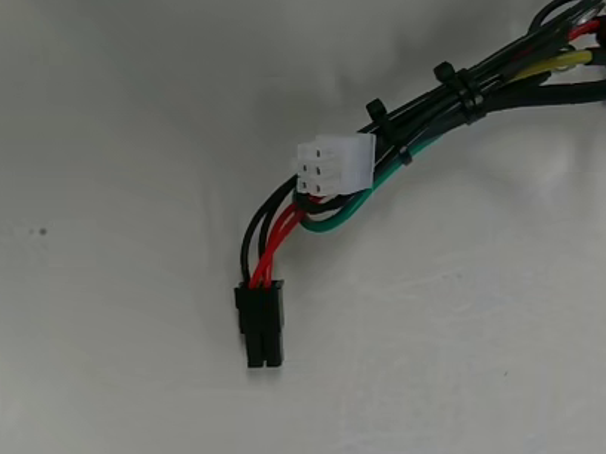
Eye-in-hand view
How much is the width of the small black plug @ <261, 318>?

13 mm.

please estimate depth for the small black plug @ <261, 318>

176 mm.

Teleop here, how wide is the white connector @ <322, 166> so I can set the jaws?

14 mm.

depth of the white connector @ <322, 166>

141 mm.

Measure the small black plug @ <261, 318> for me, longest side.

25 mm.

